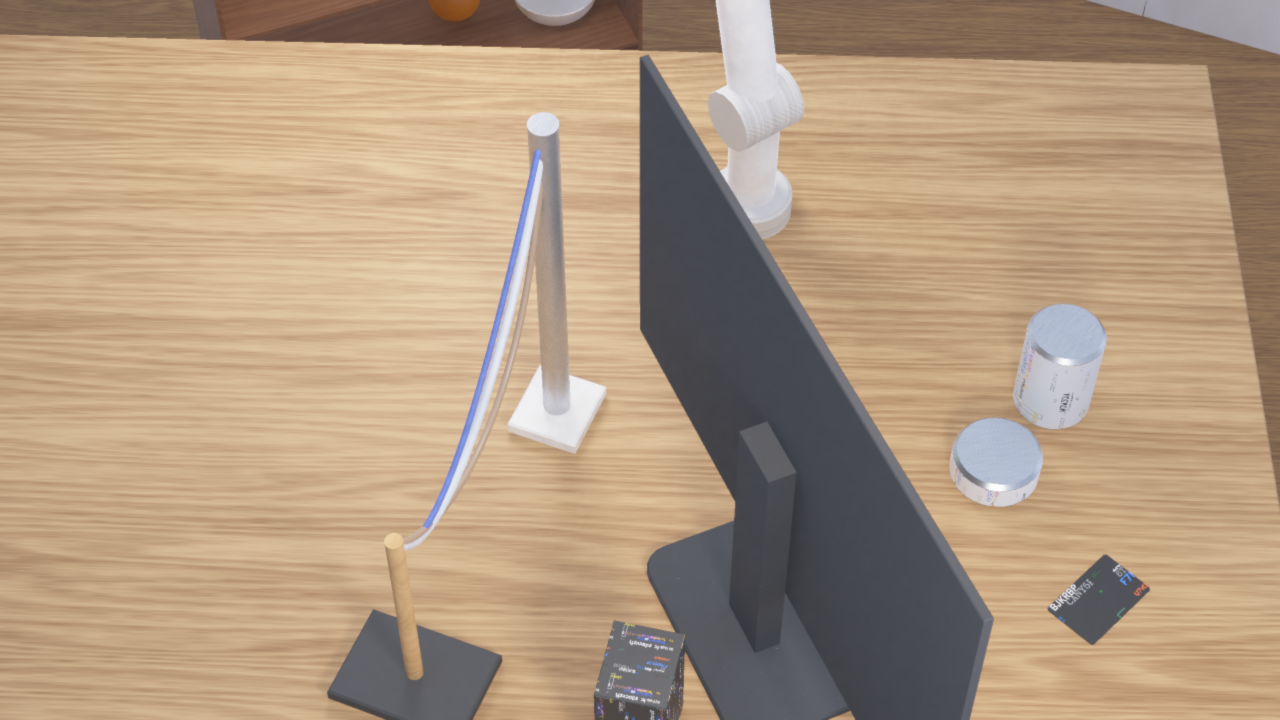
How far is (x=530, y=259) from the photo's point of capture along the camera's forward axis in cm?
194.6

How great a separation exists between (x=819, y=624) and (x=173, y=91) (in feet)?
3.308

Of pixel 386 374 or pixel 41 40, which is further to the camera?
pixel 41 40

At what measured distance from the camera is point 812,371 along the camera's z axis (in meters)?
1.690

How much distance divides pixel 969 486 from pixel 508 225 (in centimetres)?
56.2

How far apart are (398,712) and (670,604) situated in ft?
0.869

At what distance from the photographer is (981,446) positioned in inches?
83.48

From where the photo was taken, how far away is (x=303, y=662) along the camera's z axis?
79.49 inches

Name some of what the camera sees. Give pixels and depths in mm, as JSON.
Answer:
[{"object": "card", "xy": [1098, 599], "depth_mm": 2058}, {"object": "box", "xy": [641, 675], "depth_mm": 1871}]

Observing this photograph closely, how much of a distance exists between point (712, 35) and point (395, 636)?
193.7 centimetres

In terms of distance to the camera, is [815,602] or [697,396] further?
[697,396]

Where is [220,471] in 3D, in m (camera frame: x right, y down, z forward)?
(-0.400, 0.106, 2.146)

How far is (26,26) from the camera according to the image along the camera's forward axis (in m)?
3.767

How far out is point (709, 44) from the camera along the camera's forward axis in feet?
12.272

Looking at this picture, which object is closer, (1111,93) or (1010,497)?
(1010,497)

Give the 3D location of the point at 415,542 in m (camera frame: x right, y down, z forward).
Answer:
(-0.187, 0.152, 1.871)

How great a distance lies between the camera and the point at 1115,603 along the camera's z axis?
2.055 meters

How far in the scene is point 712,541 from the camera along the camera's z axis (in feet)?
6.842
